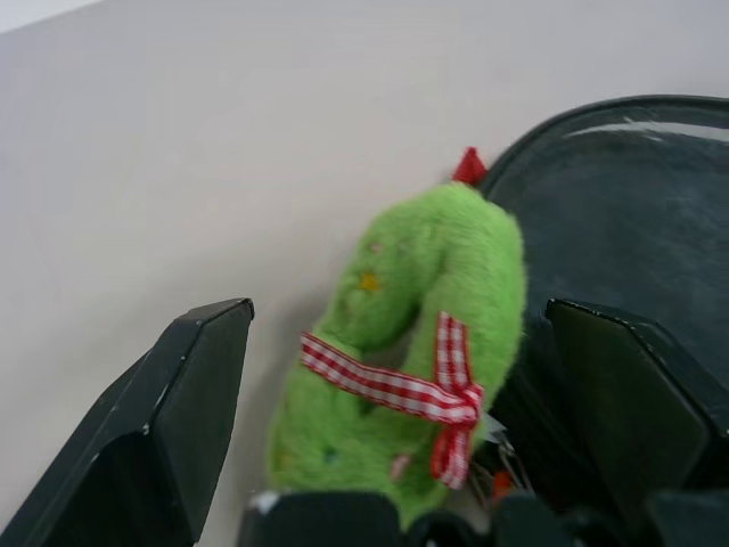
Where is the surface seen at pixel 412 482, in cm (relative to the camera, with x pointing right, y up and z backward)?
(0.9, -3.9, -8.5)

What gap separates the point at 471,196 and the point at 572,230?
0.049 meters

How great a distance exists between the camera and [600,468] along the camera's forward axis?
0.258 feet

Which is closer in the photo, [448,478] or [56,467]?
[56,467]

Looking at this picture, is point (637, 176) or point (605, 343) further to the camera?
point (637, 176)

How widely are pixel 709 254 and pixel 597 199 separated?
34 mm

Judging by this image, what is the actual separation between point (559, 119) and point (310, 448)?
135 mm

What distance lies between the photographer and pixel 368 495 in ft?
0.181

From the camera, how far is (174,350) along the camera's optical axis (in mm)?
71

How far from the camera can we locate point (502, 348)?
83 mm

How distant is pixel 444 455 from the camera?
8.1 cm

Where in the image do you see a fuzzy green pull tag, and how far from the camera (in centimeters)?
(416, 342), 9.1 centimeters

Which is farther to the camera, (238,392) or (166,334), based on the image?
(238,392)

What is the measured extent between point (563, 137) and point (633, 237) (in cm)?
4.2

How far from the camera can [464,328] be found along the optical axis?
0.085m

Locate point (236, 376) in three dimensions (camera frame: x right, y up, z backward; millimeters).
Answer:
(-29, -23, -101)

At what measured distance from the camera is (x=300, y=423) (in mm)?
95

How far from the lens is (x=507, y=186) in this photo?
13.4 cm
